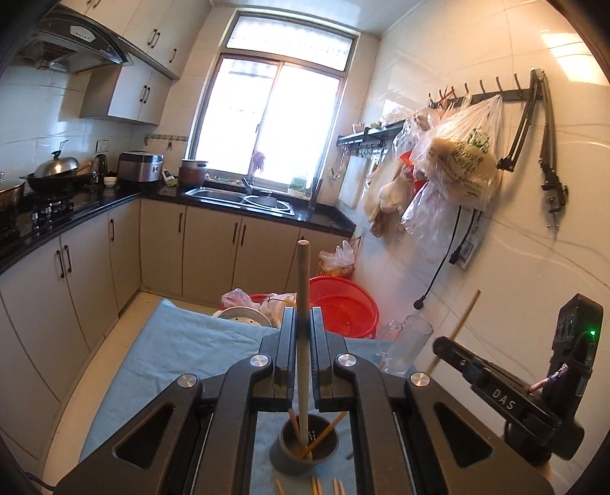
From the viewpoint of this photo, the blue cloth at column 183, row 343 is 0.44 m away.
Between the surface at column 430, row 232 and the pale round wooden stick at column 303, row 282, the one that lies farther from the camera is the surface at column 430, row 232.
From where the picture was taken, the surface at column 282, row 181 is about 1.90 m away.
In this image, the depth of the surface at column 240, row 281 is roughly 1.53 m.
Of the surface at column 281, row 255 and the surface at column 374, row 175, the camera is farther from the surface at column 281, row 255.
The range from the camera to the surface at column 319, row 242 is 1.48 m.
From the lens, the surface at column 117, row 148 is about 1.32 m away.
